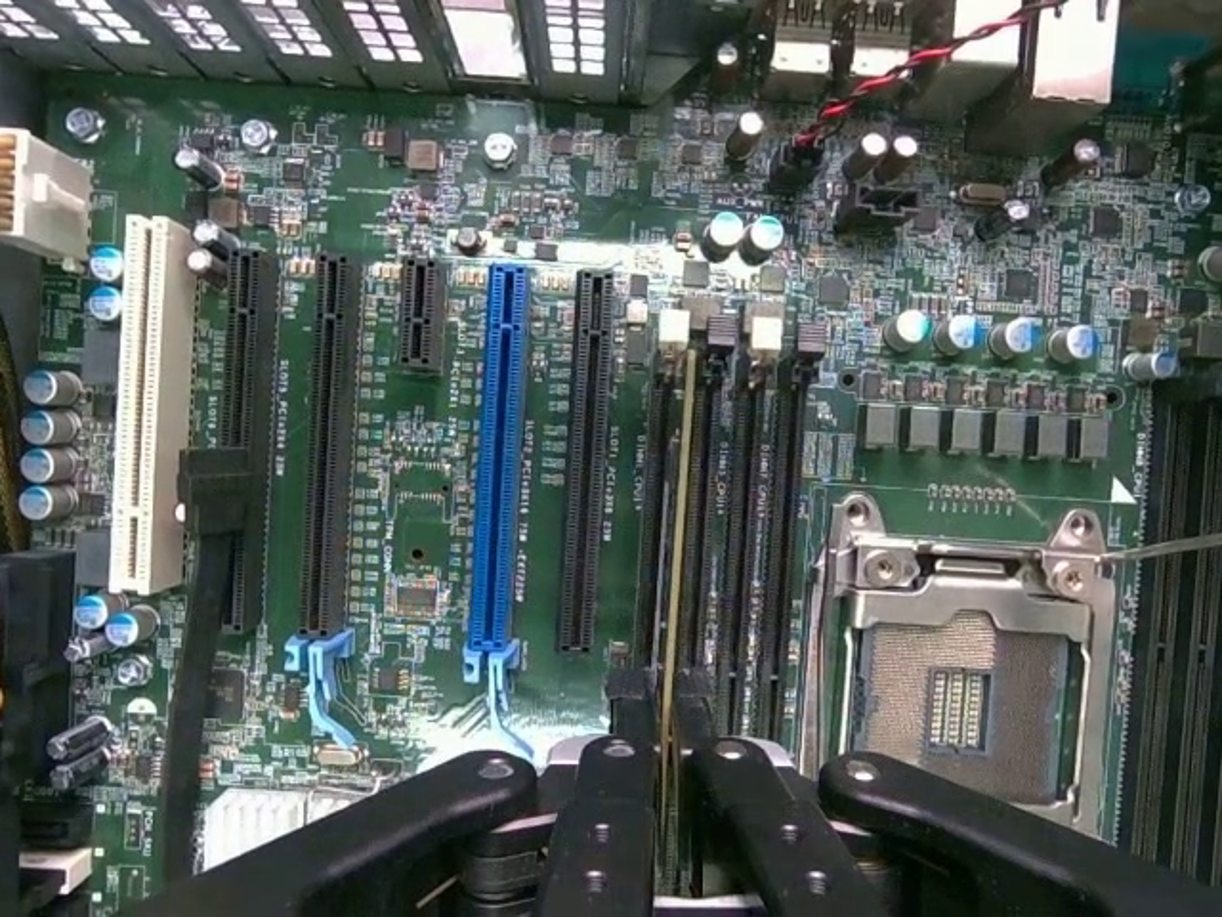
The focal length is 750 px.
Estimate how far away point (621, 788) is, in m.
0.098
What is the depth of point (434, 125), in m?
0.182
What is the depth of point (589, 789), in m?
0.097
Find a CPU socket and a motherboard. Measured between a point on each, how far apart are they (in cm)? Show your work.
CPU socket: pixel (965, 688), depth ≈ 18.5 cm
Motherboard: pixel (432, 556), depth ≈ 18.5 cm
Offset across the image ≈ 13.5 cm
Depth offset = 18.5 - 18.5 = 0.0 cm
Total distance = √(offset across the image² + depth offset²) = √(13.5² + 0.0²) = 13.5 cm
